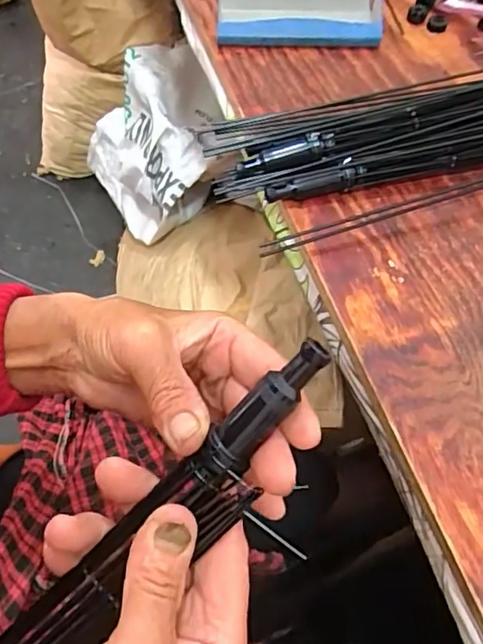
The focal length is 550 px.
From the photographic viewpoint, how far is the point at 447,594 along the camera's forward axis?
32.9cm

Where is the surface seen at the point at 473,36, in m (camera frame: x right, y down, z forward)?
(0.227, -0.280, 0.540)

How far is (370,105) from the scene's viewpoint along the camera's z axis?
1.430 ft

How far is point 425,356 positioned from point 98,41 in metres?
1.003

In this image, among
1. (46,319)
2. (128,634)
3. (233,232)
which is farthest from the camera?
(233,232)

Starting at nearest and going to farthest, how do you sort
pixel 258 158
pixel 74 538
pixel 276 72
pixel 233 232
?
pixel 74 538 → pixel 258 158 → pixel 276 72 → pixel 233 232

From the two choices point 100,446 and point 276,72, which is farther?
point 276,72

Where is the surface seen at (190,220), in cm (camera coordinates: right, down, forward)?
(-9.4, -18.9, 100.5)

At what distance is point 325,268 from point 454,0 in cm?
37.4

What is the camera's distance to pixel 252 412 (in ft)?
0.766

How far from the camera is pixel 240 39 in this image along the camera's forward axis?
532mm

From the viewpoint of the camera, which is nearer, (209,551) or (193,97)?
(209,551)

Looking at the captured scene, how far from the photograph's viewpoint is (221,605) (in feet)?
0.775

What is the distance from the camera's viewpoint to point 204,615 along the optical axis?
235 millimetres

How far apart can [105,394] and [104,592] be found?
3.64 inches

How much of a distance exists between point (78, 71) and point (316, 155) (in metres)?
1.016

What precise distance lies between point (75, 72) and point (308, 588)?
1176 millimetres

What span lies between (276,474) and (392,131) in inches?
12.23

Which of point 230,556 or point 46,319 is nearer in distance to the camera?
point 230,556

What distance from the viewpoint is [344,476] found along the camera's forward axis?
1043 millimetres

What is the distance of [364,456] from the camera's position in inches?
41.02

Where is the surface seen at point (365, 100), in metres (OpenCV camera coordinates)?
(0.099, -0.178, 0.439)

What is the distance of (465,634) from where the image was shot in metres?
0.318
